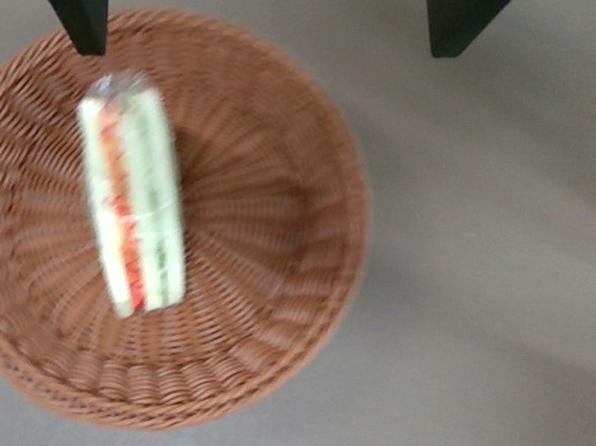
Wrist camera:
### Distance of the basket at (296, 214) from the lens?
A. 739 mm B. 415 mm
B.

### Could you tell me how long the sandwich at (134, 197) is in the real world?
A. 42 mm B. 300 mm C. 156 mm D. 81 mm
C.

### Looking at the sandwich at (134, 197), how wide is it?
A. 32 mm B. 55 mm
B.

